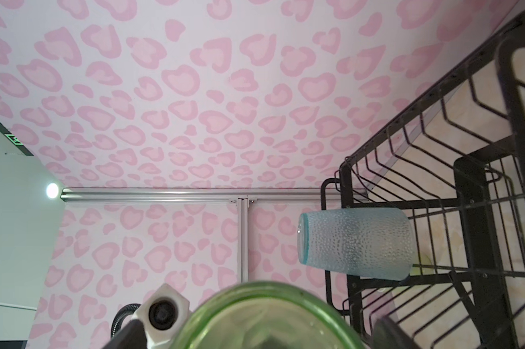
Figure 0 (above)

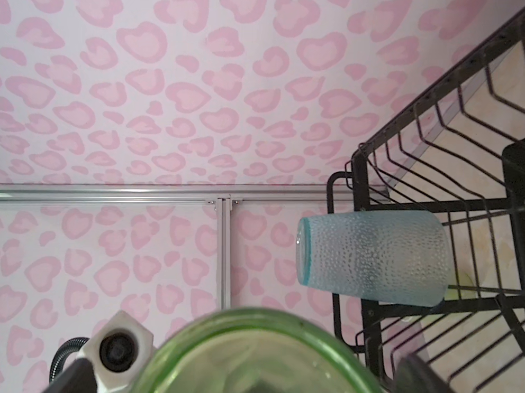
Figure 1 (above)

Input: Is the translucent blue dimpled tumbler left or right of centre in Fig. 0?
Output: right
